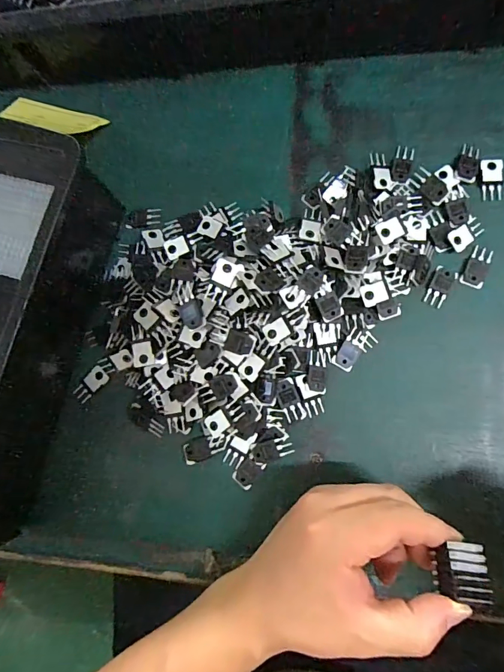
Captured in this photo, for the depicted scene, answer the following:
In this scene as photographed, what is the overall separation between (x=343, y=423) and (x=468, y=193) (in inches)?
7.75

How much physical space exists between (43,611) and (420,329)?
1407 millimetres

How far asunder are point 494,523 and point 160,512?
236 millimetres

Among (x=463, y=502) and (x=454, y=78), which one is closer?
(x=463, y=502)

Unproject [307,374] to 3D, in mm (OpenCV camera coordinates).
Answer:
(41, 28, 295)

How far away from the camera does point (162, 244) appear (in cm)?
32.2

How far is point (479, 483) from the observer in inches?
10.91

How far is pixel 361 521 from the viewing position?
0.214m

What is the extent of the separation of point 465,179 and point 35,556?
435 mm

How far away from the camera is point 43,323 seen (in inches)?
12.42

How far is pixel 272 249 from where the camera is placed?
0.953 feet

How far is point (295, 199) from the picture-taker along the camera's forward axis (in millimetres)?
324

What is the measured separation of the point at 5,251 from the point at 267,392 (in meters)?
0.239

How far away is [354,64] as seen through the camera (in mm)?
339

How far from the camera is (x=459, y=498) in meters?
0.279

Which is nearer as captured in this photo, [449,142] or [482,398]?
[482,398]

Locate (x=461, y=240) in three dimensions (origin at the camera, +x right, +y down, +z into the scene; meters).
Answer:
(0.153, -0.070, 0.292)

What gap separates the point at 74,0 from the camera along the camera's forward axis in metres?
0.374

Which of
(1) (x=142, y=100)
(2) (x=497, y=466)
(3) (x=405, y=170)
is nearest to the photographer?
(2) (x=497, y=466)

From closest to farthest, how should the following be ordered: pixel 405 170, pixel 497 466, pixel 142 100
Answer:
pixel 497 466, pixel 405 170, pixel 142 100

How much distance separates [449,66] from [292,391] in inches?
11.49

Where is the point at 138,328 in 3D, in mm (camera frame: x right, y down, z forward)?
(-83, -5, 300)

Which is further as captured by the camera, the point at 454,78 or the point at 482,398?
the point at 454,78
